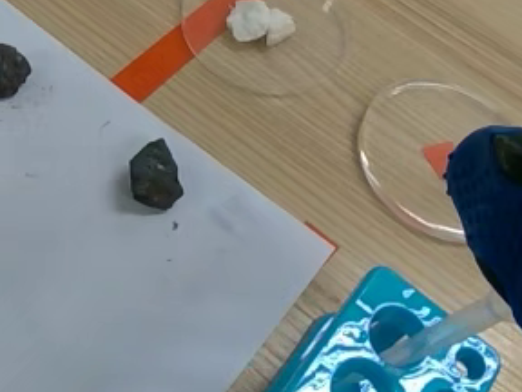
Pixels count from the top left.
Q: Looking at this picture, how long is the dark mineral at <154, 182> in meters?
A: 0.028 m
Q: Ignore everything else; how wide is the dark mineral at <154, 182>?
A. 0.020 m
B. 0.038 m
A: A
